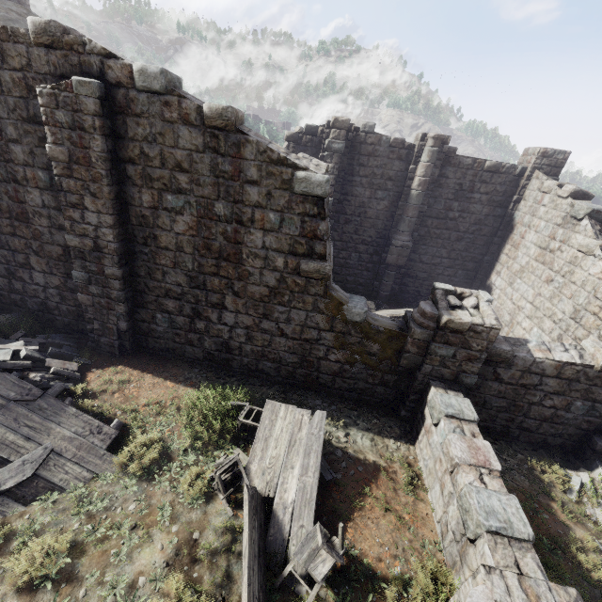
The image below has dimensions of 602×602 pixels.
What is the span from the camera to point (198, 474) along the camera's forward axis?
19.5ft

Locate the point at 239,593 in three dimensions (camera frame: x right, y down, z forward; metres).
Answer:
(-0.93, 4.39, 4.52)

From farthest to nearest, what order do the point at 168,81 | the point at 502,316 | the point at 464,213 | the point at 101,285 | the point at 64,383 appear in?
the point at 464,213 → the point at 502,316 → the point at 101,285 → the point at 64,383 → the point at 168,81

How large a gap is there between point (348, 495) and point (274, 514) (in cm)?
168

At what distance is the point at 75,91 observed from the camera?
595 cm

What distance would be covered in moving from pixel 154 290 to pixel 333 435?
6.09 m

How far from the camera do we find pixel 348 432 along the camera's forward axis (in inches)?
306

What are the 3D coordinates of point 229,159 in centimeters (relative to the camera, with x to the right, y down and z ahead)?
(-153, -305, 648)

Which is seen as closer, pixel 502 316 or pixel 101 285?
pixel 101 285

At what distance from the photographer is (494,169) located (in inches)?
539

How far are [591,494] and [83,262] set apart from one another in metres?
13.4

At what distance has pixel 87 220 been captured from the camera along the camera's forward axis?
7.16 metres

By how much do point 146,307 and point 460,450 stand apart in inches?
329

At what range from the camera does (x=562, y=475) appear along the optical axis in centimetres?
753

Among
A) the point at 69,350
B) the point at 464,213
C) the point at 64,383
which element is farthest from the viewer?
the point at 464,213

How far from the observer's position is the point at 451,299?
7.58 metres

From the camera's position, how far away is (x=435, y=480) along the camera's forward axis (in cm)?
634

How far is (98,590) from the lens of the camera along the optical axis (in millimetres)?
4266

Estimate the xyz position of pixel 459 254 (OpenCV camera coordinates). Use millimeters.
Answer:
(8240, -2421, 15648)

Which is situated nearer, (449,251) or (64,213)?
(64,213)

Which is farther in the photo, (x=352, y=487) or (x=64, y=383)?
(x=64, y=383)

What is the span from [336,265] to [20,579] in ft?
50.0

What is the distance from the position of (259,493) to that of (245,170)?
6498mm
